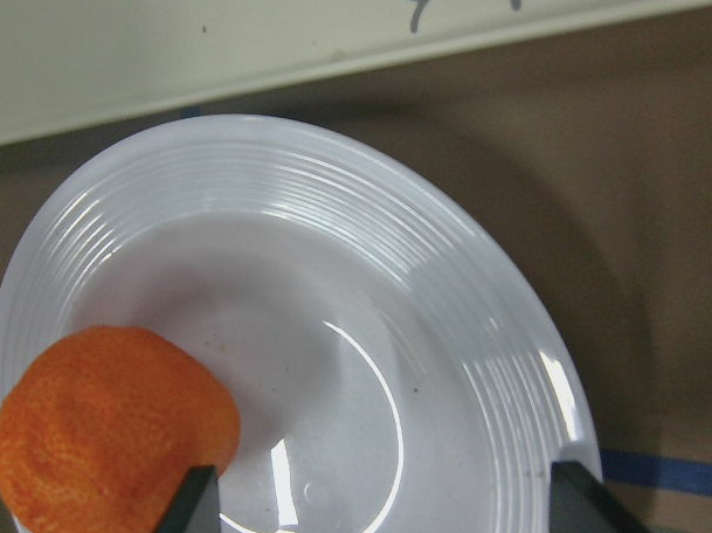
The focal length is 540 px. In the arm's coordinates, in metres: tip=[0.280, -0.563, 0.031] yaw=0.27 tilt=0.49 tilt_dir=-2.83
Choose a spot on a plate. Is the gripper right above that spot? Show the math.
Plate: pixel (396, 367)
Spot straight below the gripper: (408, 449)
Offset right in the picture ≈ -0.002 m
Offset up in the picture ≈ 0.029 m
Picture right, in the arm's axes = (cos(yaw), sin(yaw)) = (cos(0.27), sin(0.27)) = (0.964, 0.267)
Picture up, in the arm's axes = (-sin(yaw), cos(yaw)) = (-0.267, 0.964)
Move = offset right × picture right + offset up × picture up = -0.002 × (0.964, 0.267) + 0.029 × (-0.267, 0.964) = (-0.010, 0.027) m
Target = tip + move = (0.280, -0.563) + (-0.010, 0.027) = (0.270, -0.536) m
Distance to move = √((-0.010)² + 0.027²) = 0.029 m
Lined up (within 0.02 m)? 0.029 ≥ 0.02, so no
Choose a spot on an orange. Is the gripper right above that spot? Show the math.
Orange: pixel (105, 424)
Spot straight below the gripper: (408, 449)
Offset right in the picture ≈ -0.076 m
Offset up in the picture ≈ 0.016 m
Picture right, in the arm's axes = (cos(yaw), sin(yaw)) = (cos(0.27), sin(0.27)) = (0.964, 0.267)
Picture up, in the arm's axes = (-sin(yaw), cos(yaw)) = (-0.267, 0.964)
Move = offset right × picture right + offset up × picture up = -0.076 × (0.964, 0.267) + 0.016 × (-0.267, 0.964) = (-0.078, -0.005) m
Target = tip + move = (0.280, -0.563) + (-0.078, -0.005) = (0.202, -0.568) m
Distance to move = √((-0.078)² + (-0.005)²) = 0.078 m
Lined up (within 0.02 m)? 0.078 ≥ 0.02, so no
